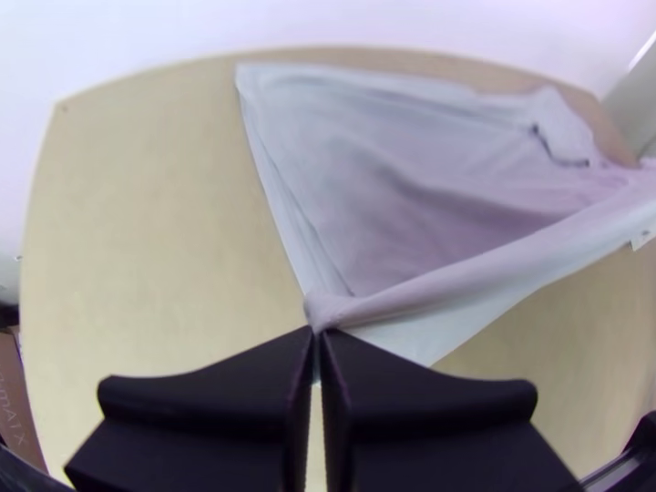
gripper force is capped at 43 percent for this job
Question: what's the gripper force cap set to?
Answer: 43 percent

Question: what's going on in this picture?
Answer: a dark two-fingered gripper is pinching a pale, partly folded piece of fabric on a light tan tabletop.

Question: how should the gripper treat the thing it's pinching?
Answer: pull gently, keep a firm pinch

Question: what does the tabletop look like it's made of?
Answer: light wood or wood laminate

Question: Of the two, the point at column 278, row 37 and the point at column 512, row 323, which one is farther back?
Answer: the point at column 278, row 37

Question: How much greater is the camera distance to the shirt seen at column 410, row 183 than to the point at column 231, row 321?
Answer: 7 centimeters

